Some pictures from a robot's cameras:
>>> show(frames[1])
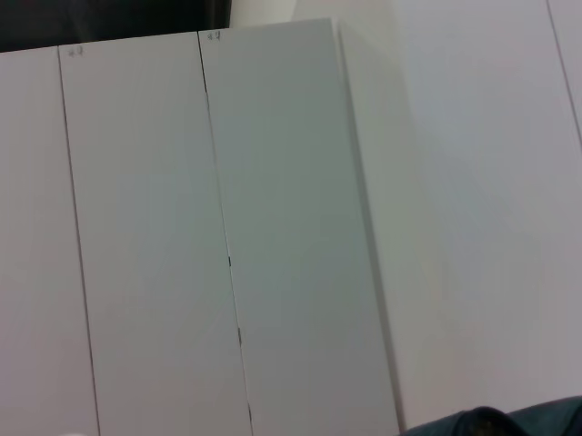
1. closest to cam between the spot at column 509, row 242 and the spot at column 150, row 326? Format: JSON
{"answer": "spot at column 509, row 242"}
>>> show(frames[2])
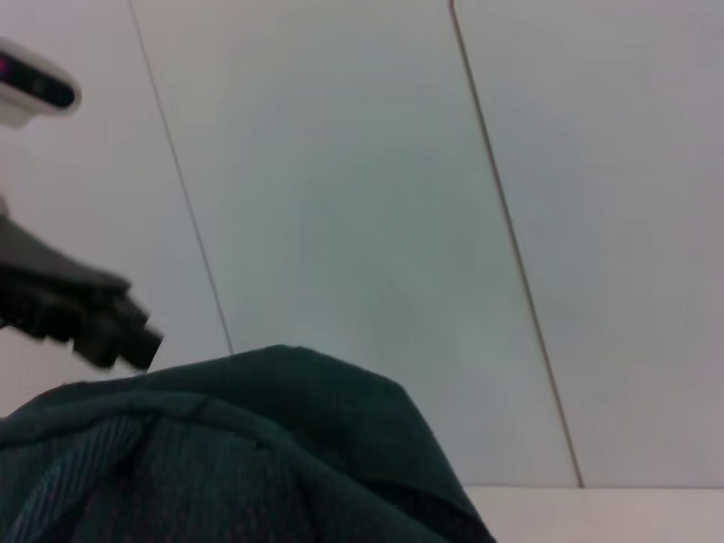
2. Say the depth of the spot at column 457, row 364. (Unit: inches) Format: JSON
{"answer_in": 22.0}
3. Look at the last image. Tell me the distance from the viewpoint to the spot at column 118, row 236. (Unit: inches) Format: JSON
{"answer_in": 32.8}
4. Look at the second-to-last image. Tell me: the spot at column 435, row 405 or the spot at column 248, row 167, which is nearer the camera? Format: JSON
{"answer": "spot at column 435, row 405"}
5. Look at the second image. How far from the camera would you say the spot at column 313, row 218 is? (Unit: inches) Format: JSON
{"answer_in": 24.3}
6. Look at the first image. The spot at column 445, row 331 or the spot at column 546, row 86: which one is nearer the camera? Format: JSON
{"answer": "spot at column 546, row 86"}
